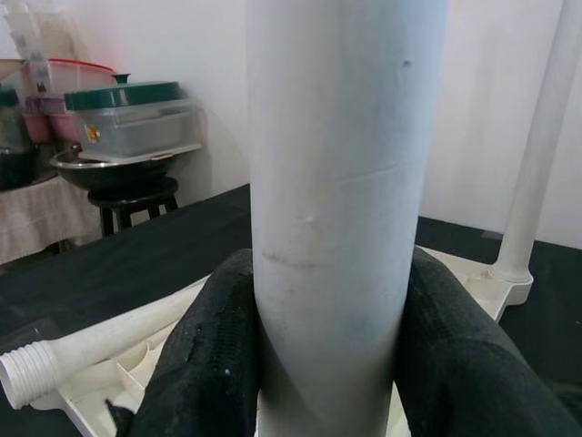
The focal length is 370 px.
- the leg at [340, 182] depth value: 56 mm.
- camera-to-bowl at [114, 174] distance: 952 mm.
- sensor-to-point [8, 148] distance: 972 mm.
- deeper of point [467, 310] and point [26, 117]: Point [26, 117].
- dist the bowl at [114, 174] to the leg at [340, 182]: 1019 mm.
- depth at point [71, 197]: 1083 mm.
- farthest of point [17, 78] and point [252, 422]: Point [17, 78].
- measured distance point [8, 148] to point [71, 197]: 193 mm.
